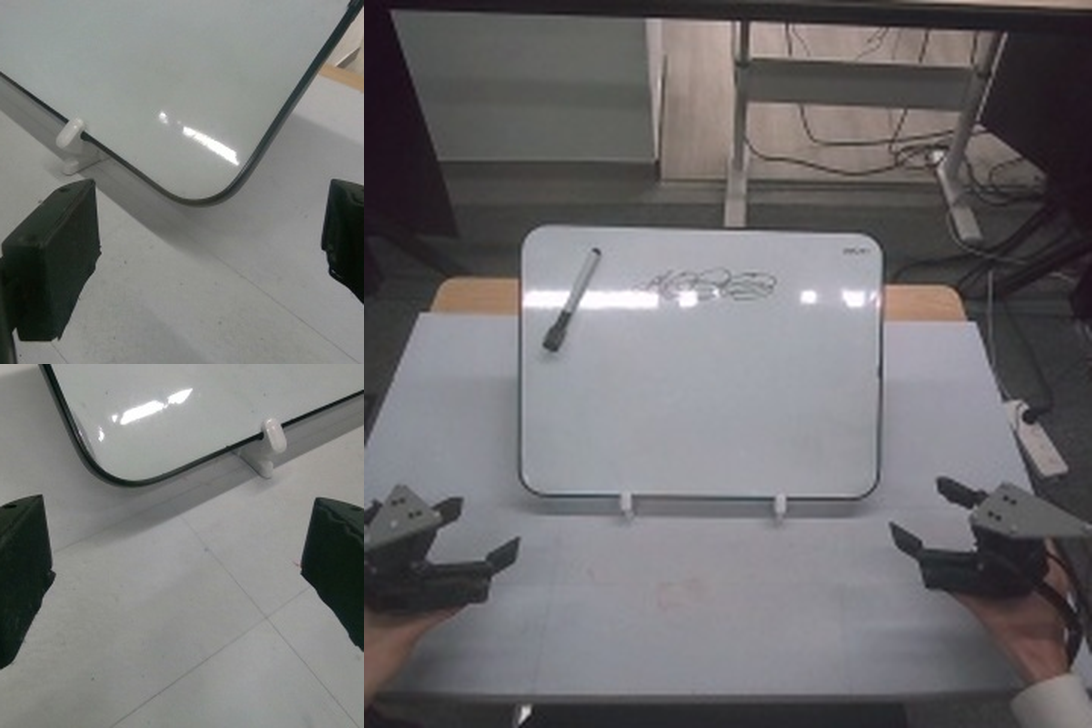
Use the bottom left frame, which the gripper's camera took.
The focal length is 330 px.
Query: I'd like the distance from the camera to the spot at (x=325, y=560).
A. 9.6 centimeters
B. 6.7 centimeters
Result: A. 9.6 centimeters
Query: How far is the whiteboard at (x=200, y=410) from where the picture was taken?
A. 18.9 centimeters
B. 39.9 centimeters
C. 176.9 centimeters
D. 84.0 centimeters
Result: A. 18.9 centimeters
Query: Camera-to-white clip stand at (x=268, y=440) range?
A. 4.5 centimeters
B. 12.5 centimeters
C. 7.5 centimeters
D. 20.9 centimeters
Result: D. 20.9 centimeters
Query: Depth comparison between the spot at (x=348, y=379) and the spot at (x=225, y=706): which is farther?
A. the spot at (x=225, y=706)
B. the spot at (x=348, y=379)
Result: B. the spot at (x=348, y=379)
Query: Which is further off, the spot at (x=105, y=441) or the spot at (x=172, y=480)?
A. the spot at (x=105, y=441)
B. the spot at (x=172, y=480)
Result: B. the spot at (x=172, y=480)
